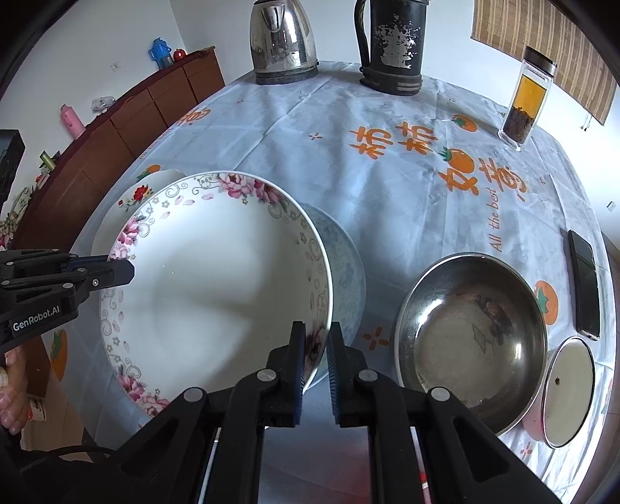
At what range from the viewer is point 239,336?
0.476 feet

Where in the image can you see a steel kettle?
(283,39)

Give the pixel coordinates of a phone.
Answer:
(585,287)

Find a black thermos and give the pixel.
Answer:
(391, 43)

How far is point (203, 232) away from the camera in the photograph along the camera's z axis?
16.2cm

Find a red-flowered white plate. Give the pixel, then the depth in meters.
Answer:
(132,198), 0.266 meters

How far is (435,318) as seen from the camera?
0.15m

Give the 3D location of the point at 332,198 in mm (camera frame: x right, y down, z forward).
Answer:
(21, -73, 247)

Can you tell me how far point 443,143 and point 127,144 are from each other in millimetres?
2037

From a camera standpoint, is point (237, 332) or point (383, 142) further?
point (383, 142)

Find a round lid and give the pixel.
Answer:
(568,392)

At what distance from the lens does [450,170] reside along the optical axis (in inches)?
10.17

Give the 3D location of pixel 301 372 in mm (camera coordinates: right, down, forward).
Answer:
(-4, 39, 82)

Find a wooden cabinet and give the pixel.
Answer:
(116,128)

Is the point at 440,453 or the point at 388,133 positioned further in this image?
the point at 388,133

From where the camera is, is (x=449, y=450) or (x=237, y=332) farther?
(x=237, y=332)

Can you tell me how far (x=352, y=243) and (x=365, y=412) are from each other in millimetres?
137

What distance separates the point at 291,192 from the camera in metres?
0.26

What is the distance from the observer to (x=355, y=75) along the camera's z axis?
0.43 meters

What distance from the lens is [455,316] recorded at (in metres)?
0.15

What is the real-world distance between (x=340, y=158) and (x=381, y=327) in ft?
0.68

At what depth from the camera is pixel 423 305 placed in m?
0.15

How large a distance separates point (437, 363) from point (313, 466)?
125mm
